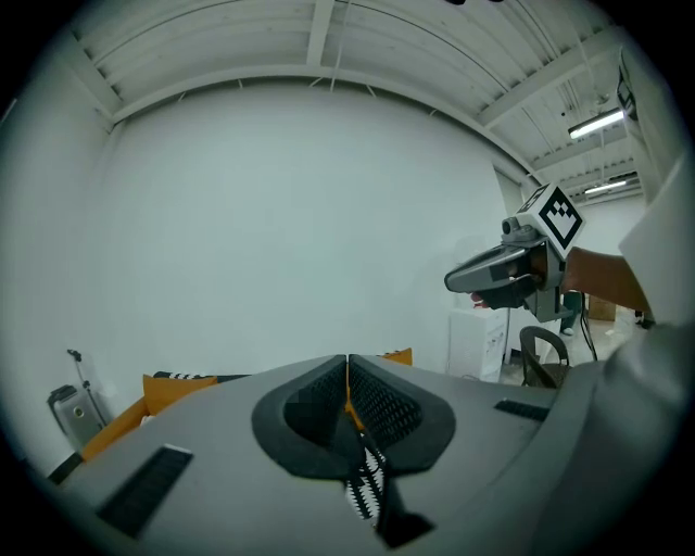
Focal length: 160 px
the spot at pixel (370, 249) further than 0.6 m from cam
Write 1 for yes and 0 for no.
1
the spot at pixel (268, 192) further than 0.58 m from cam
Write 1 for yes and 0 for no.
1
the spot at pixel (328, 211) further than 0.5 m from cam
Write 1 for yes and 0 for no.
1
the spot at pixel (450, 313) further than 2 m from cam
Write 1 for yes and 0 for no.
0
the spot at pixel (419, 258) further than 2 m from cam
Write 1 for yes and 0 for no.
0
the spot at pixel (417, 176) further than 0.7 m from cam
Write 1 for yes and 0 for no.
1
